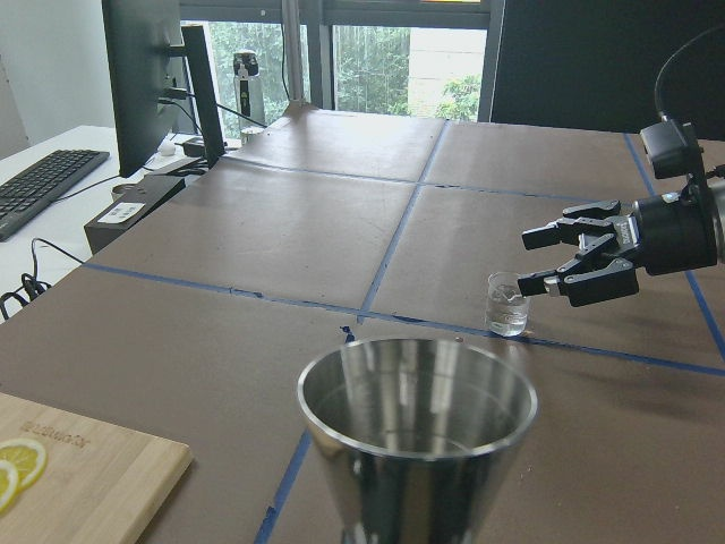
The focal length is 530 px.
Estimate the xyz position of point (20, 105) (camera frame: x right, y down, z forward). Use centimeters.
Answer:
(-133.4, -65.9, 204.3)

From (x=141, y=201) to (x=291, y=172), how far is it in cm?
28.1

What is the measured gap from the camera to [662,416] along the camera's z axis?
19.47 inches

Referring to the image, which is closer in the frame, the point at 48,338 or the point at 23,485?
the point at 23,485

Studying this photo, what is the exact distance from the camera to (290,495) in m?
0.427

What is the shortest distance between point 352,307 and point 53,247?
2.105 ft

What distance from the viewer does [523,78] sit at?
5.104 feet

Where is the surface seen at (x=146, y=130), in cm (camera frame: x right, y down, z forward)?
(-39.3, -26.2, 95.6)

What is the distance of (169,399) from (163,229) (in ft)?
1.213

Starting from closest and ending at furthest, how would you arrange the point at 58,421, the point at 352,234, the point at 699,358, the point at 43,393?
the point at 58,421 → the point at 43,393 → the point at 699,358 → the point at 352,234

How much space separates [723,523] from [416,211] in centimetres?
58.0

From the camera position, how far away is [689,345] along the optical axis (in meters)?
0.579

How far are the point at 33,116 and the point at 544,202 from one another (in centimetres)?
208.5

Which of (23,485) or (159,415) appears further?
(159,415)

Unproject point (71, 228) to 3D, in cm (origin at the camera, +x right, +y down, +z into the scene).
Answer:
(-56.5, -9.1, 102.1)

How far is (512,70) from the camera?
1551 mm

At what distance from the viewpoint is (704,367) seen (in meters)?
0.550

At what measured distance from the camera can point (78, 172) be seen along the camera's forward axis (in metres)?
1.221

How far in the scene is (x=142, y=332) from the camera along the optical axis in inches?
23.65

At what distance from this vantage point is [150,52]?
37.00 inches

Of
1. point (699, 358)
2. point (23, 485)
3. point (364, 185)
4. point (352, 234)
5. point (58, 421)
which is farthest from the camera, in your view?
point (364, 185)

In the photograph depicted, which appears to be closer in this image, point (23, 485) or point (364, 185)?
point (23, 485)

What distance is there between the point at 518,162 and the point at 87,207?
0.887 meters
